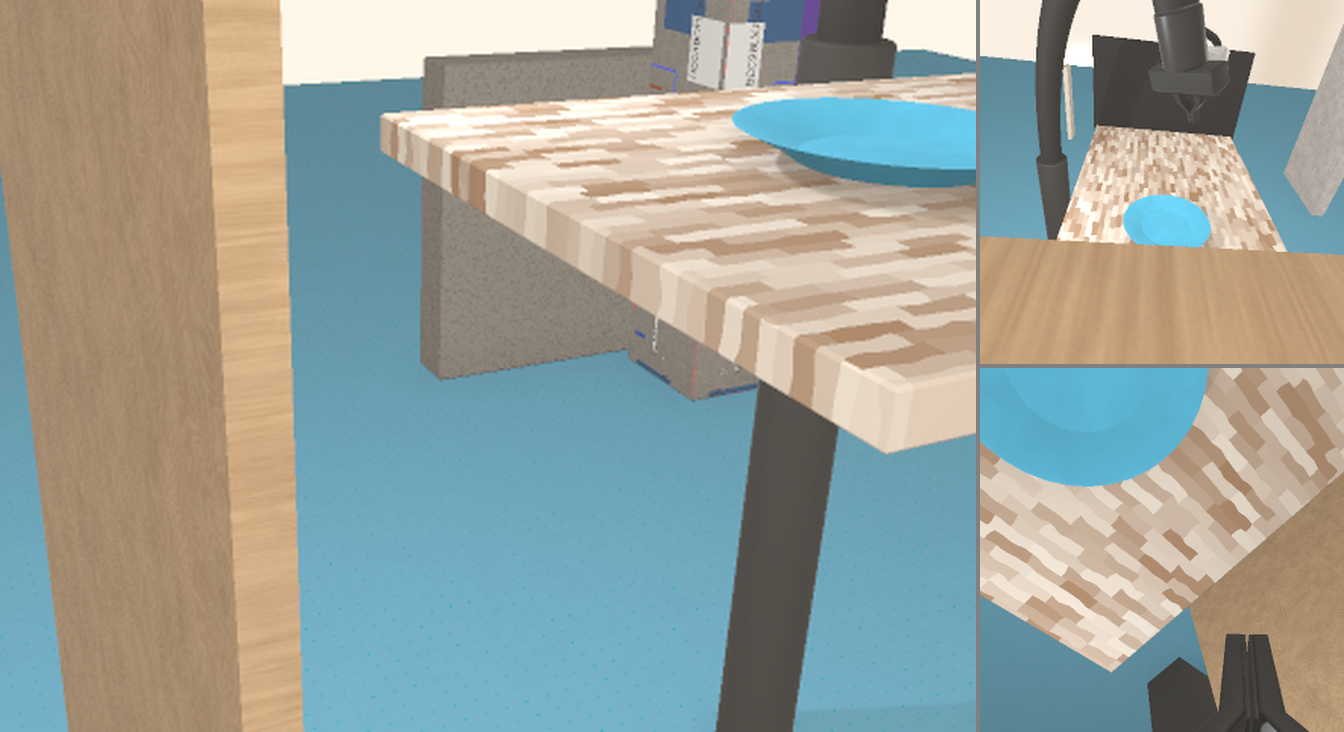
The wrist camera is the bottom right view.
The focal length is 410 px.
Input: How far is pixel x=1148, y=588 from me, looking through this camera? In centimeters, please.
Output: about 47 centimeters
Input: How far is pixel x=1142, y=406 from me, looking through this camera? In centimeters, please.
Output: about 37 centimeters
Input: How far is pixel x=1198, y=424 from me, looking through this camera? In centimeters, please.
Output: about 39 centimeters
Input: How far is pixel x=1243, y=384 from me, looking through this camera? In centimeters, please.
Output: about 37 centimeters
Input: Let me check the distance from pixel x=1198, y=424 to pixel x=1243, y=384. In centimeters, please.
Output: about 6 centimeters
